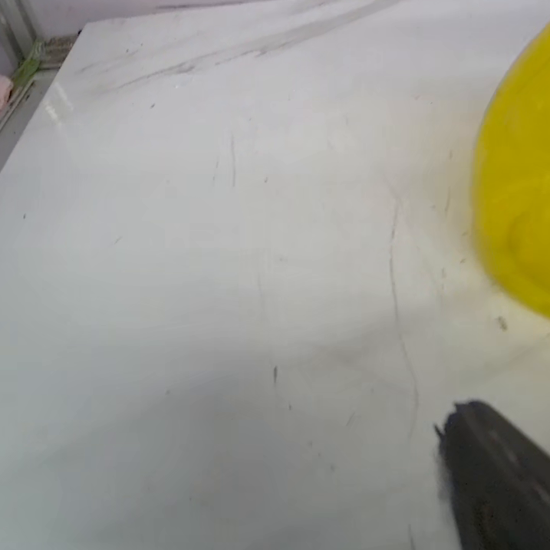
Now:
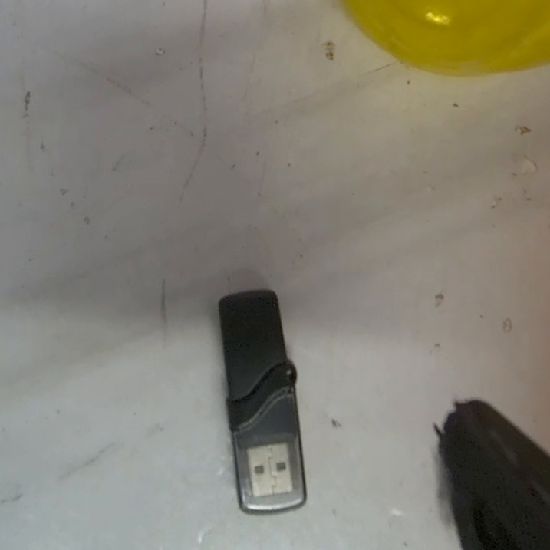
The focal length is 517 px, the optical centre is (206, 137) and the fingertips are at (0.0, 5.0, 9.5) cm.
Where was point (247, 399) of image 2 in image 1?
out of view
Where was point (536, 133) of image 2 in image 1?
out of view
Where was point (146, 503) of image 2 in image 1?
out of view
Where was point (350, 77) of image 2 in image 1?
[526, 342]
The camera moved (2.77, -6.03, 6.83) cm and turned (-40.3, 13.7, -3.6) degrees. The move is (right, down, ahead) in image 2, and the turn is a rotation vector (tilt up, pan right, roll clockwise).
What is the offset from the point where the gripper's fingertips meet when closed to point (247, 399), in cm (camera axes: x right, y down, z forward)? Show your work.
Match in image 1: out of view, so can't triangulate
Depth ≈ 14.3 cm
Right of the camera ≈ 1.2 cm
Down from the camera ≈ 6.8 cm
From the fingertips = (right, down, depth) - fingertips = (1.2, 6.8, 14.3) - (0.0, 5.0, 9.5) = (1.2, 1.8, 4.8) cm
Between the fingers? no
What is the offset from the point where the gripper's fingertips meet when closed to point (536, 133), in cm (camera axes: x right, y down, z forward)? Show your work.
Match in image 1: out of view, so can't triangulate
Depth ≈ 16.2 cm
Right of the camera = (x - centre x) * depth / focal length = (536 - 206) * 16.2 / 517 = 10.3 cm
Down from the camera = (y - centre y) * depth / focal length = (133 - 137) * 16.2 / 517 = -0.1 cm
From the fingertips = (right, down, depth) - fingertips = (10.3, -0.1, 16.2) - (0.0, 5.0, 9.5) = (10.3, -5.1, 6.7) cm
Between the fingers? no
